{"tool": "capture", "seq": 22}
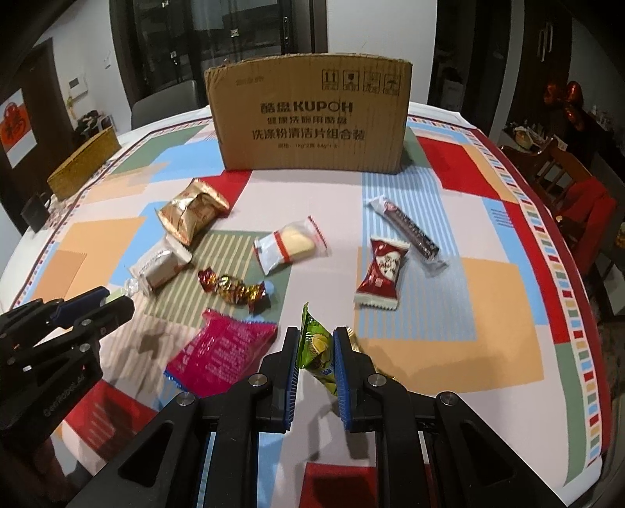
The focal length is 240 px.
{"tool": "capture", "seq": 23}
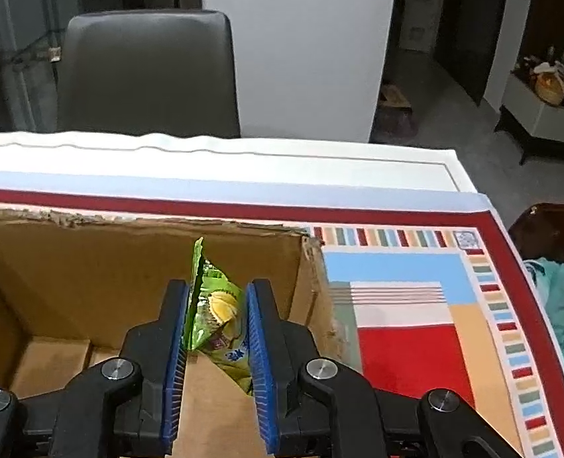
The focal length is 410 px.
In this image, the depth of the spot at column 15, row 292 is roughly 25.7 cm.
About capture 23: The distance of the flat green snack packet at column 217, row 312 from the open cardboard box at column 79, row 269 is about 17.1 cm.
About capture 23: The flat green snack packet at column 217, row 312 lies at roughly 10.9 cm from the camera.
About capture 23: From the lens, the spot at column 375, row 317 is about 36.9 cm away.
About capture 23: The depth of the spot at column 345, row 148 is 57.4 cm.
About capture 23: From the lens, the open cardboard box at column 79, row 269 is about 24.0 cm away.
